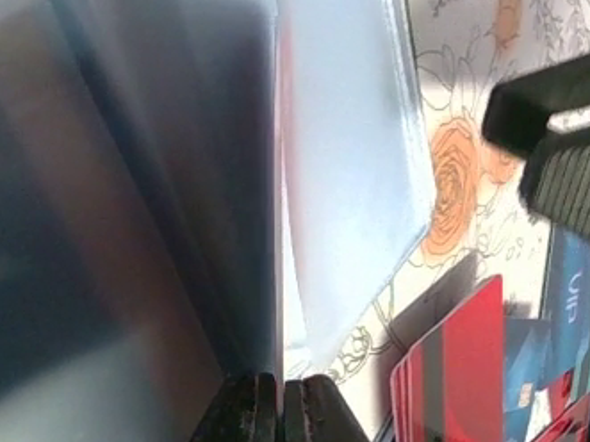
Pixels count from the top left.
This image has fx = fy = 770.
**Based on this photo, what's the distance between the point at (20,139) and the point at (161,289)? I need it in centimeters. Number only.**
3.3

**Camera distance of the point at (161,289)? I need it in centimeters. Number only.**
11.5

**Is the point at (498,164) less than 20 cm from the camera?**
no

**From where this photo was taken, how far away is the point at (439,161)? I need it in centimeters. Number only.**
20.4

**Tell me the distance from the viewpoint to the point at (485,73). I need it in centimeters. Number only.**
21.8

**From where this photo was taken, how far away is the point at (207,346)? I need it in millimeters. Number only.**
126

